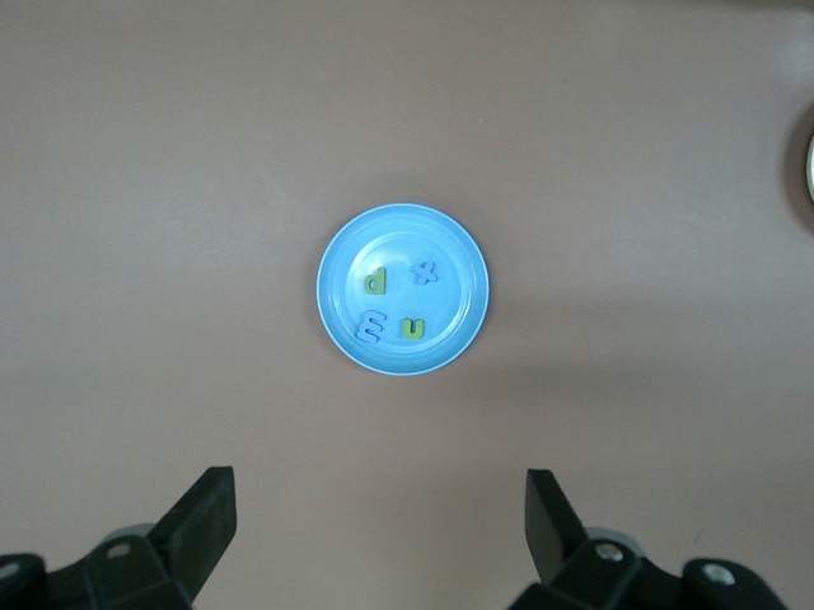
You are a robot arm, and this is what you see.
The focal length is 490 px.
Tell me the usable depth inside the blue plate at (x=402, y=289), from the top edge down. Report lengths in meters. 0.019
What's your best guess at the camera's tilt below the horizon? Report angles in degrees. 85
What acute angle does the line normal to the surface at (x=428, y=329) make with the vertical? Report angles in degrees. 4
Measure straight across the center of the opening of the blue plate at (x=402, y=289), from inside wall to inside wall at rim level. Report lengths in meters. 0.189
